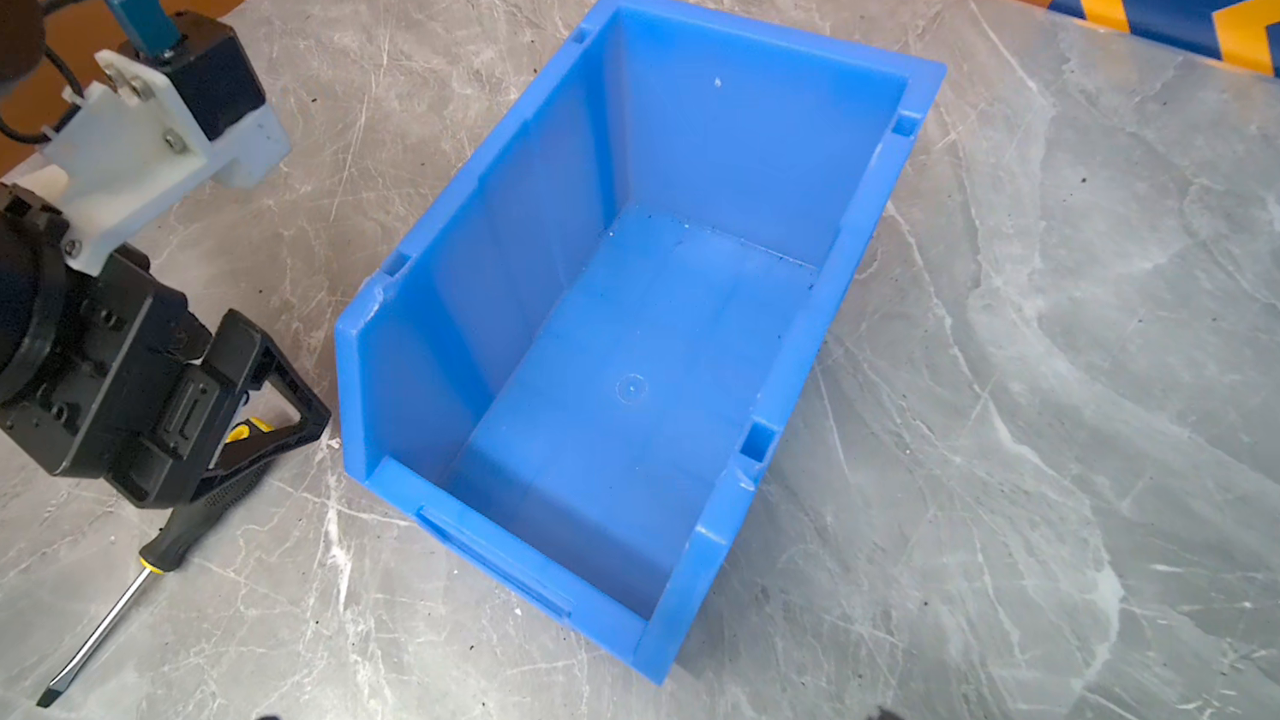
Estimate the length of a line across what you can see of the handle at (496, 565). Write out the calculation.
True size ≈ 7.4 cm
Edges: (416, 512), (570, 614)
Size in pixels = √((570 - 416)² + (614 - 512)²) = 185 px
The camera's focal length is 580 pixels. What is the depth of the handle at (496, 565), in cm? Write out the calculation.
Depth = focal length · true size / size in pixels = 580 · 7.4 / 185 = 23.2 cm
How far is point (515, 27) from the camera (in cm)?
45.5
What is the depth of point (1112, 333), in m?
0.290
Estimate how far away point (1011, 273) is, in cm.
31.2
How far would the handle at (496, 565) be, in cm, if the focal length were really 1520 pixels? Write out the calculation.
Depth = focal length · true size / size in pixels = 1520 · 7.4 / 185 = 60.8 cm
